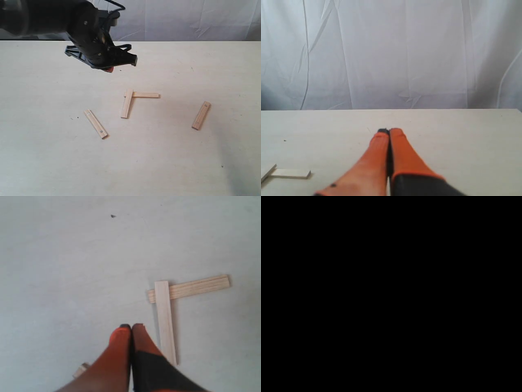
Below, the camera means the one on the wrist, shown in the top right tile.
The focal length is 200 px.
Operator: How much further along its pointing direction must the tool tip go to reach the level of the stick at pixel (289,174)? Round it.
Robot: 0.25 m
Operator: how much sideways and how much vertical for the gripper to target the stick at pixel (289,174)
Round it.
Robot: Left by 0.21 m / down by 0.25 m
